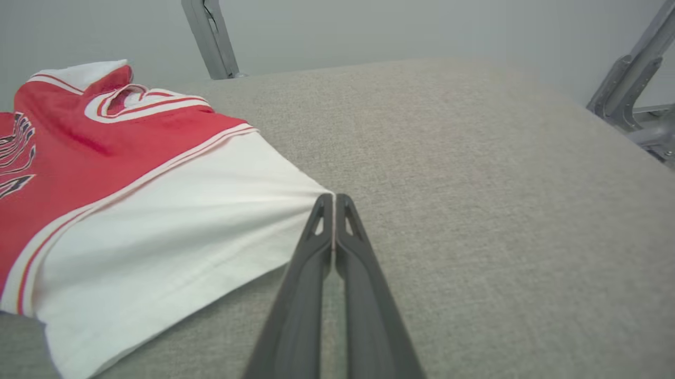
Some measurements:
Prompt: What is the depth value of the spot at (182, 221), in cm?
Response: 13.1cm.

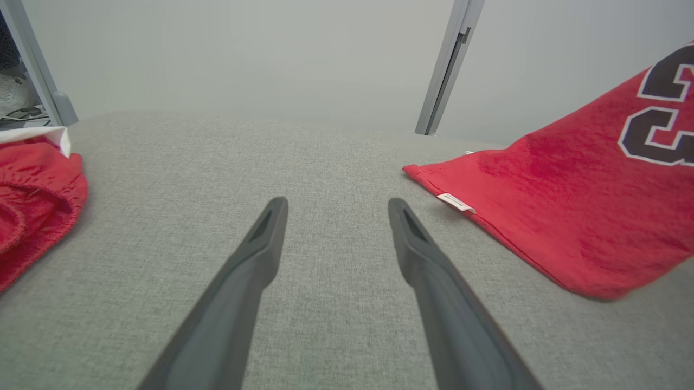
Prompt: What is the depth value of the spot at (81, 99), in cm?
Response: 69.7cm.

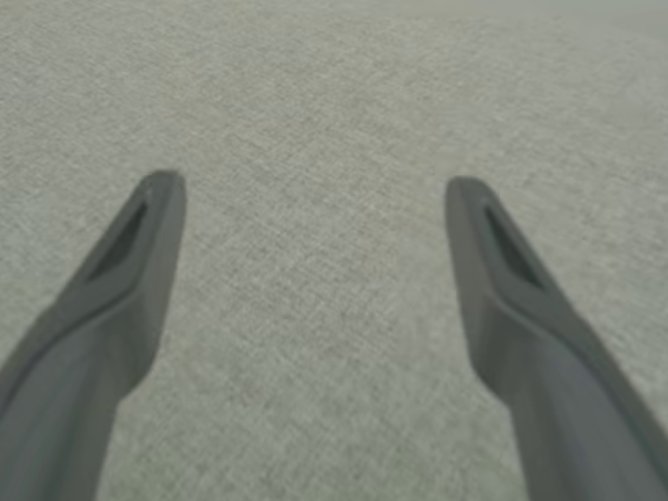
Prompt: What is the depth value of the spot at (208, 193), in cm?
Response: 20.4cm.

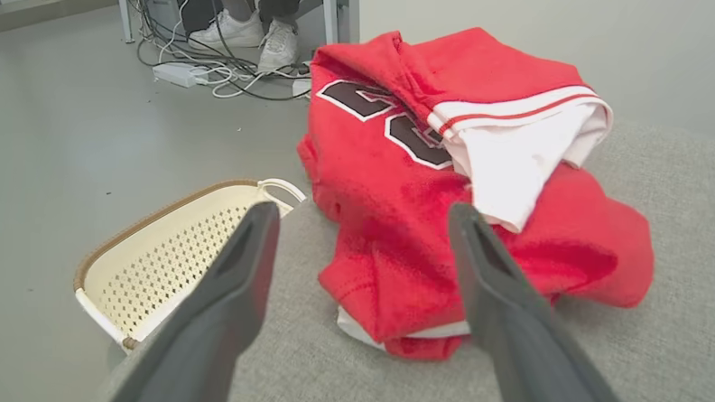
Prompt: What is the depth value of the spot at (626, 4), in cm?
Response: 60.1cm.

